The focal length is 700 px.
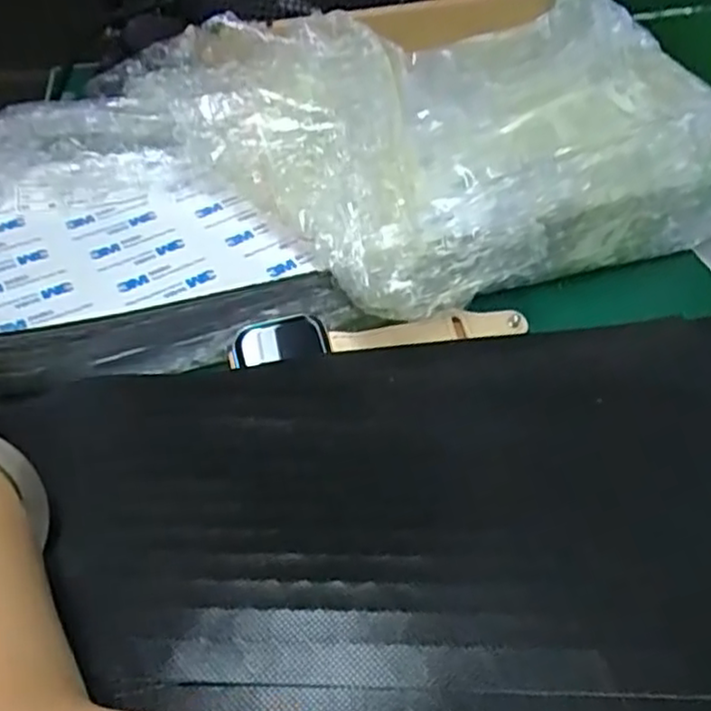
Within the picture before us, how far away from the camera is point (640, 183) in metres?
0.314

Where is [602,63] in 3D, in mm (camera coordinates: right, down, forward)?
(124, -147, 359)

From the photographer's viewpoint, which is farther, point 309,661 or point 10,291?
point 10,291

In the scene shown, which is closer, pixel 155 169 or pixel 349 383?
pixel 349 383

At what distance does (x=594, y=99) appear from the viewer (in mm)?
341

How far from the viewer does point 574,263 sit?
0.331 meters

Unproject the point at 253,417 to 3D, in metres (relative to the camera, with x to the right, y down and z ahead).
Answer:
(-0.045, 0.028, 0.307)

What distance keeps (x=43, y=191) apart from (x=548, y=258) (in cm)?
23.7

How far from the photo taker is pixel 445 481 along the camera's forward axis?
33.1 cm

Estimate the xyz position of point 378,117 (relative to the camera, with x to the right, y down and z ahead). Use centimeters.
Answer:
(1.1, -10.6, 31.7)

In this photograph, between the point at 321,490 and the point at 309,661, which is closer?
the point at 309,661

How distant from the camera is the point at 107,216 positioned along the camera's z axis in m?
0.324

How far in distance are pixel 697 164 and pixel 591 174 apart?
0.166ft

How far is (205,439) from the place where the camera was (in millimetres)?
308

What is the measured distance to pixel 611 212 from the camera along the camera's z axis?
1.044 feet

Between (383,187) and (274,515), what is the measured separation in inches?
6.25

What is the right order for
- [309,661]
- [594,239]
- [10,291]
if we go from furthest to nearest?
[594,239]
[10,291]
[309,661]

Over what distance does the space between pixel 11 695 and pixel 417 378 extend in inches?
8.06

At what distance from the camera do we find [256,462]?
318mm

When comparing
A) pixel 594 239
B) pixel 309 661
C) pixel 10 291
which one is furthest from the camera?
pixel 594 239

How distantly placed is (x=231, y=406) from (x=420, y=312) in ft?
0.300

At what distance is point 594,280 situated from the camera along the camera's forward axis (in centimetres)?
34.7
